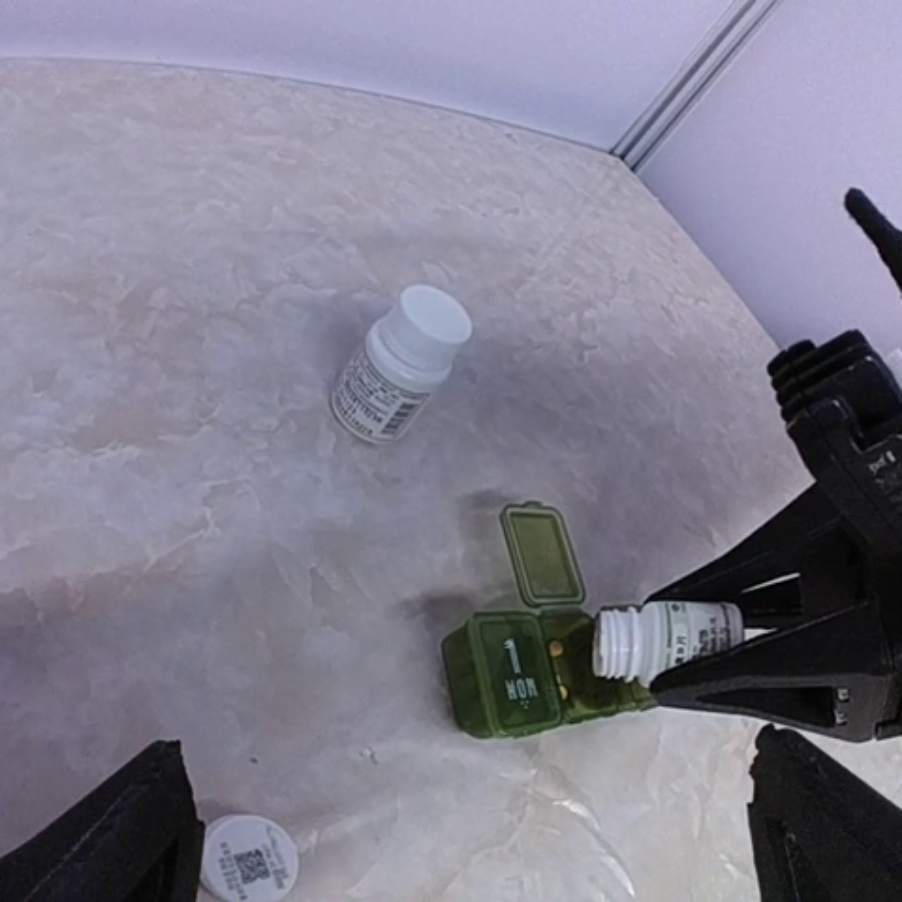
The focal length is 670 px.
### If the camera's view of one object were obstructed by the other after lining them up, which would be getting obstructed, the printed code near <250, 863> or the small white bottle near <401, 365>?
The small white bottle

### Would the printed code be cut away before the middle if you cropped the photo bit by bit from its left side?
Yes

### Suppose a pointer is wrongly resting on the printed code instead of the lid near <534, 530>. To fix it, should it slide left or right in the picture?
Right

